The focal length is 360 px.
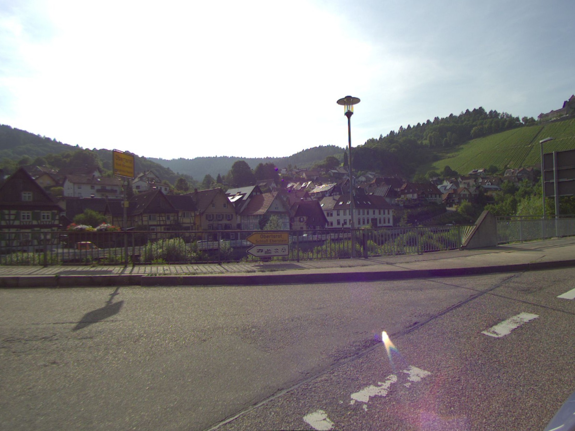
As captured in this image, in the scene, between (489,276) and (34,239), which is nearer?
(489,276)

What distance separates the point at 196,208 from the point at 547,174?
6202 cm

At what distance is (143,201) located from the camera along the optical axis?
6830 centimetres

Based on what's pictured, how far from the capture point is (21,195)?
52636 millimetres

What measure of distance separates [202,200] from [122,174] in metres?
70.8

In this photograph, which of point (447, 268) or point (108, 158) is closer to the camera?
point (447, 268)

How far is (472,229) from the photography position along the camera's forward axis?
1353cm

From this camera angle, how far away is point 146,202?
66357 mm

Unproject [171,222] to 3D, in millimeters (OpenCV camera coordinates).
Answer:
(-21903, 1291, 68747)

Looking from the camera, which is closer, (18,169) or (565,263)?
(565,263)

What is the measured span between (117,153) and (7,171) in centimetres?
5548

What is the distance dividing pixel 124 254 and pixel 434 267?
4759 cm

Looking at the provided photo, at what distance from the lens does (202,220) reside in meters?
75.2

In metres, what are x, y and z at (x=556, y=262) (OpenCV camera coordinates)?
(7.44, 1.25, 9.56)

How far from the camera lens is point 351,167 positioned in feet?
37.3

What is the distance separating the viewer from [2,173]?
55.6 m

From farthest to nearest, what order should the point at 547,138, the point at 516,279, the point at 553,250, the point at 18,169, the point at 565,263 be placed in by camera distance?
the point at 18,169 > the point at 547,138 > the point at 553,250 > the point at 565,263 > the point at 516,279

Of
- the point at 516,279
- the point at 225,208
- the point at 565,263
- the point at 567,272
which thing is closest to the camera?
the point at 516,279

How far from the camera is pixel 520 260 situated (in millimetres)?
9563

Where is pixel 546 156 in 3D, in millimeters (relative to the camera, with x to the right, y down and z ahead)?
(13335, -2940, 17819)

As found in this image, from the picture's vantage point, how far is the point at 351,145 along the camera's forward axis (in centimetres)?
1140

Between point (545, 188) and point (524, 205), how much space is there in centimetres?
2373

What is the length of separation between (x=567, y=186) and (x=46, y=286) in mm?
22894
